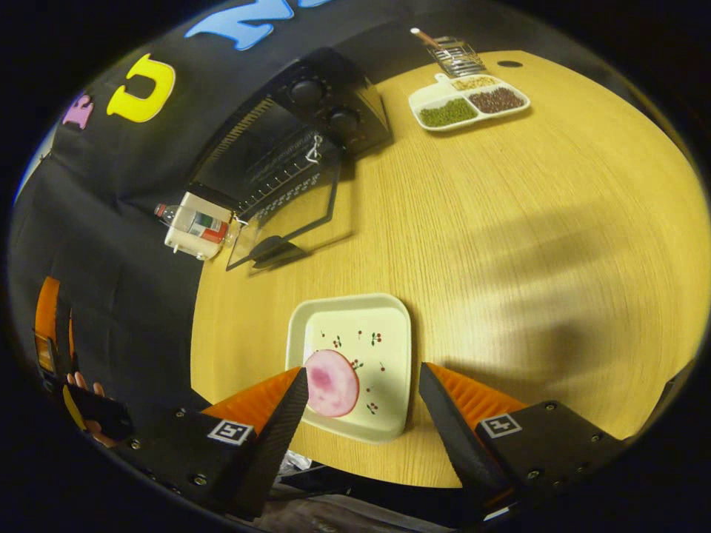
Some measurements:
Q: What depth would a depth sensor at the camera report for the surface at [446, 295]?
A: Roughly 17.9 cm.
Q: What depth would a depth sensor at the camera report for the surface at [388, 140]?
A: Roughly 29.1 cm.
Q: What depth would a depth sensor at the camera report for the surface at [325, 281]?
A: Roughly 27.4 cm.
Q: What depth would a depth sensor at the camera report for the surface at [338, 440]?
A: Roughly 17.7 cm.
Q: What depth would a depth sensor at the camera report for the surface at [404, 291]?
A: Roughly 20.5 cm.
